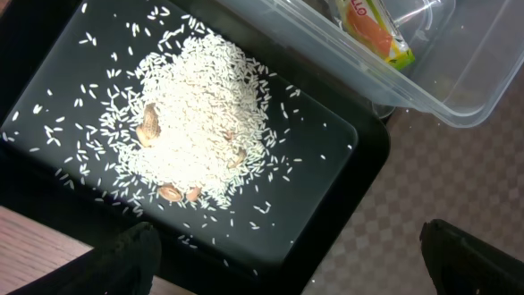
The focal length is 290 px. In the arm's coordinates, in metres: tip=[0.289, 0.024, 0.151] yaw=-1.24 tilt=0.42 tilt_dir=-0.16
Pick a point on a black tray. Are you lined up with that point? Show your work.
Black tray: at (42, 18)
Spot straight below the gripper: (249, 158)
Gap right in the image ≈ -0.145 m
Gap up in the image ≈ 0.104 m
Image right, in the arm's axes = (cos(yaw), sin(yaw)) = (cos(-1.24), sin(-1.24)) = (0.325, -0.946)
Image up, in the arm's axes = (-sin(yaw), cos(yaw)) = (0.946, 0.325)
Move = gap right * image right + gap up * image up = -0.145 * (0.325, -0.946) + 0.104 * (0.946, 0.325) = (0.051, 0.171) m
New position = tip + move = (0.289, 0.024) + (0.051, 0.171) = (0.340, 0.195) m
Distance to move = sqrt(0.051^2 + 0.171^2) = 0.178 m
Lined up (within 0.02 m)? 0.178 >= 0.02, so no
